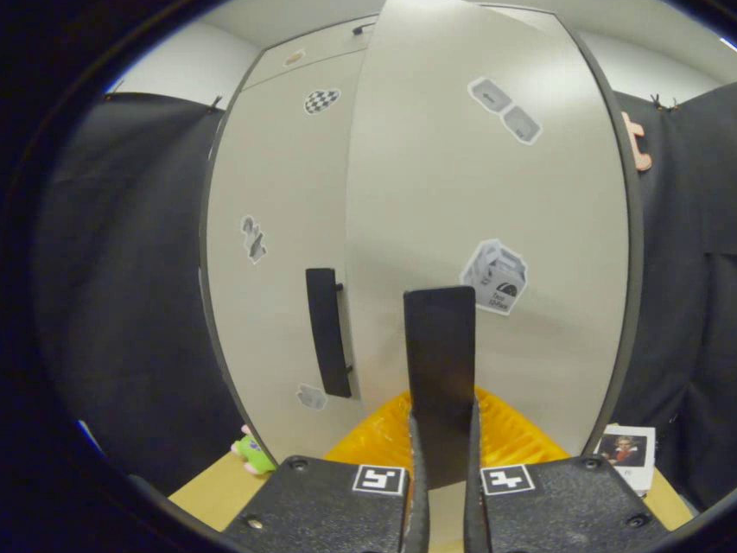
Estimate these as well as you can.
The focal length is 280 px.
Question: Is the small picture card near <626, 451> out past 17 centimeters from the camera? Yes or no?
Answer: yes

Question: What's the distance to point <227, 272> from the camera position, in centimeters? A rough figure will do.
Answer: roughly 33 centimeters

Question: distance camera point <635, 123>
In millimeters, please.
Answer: roughly 491 millimeters

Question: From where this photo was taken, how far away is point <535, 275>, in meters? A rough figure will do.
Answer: roughly 0.19 meters

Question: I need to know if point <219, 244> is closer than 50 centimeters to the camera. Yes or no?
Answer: yes

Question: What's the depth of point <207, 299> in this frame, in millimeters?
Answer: roughly 350 millimeters

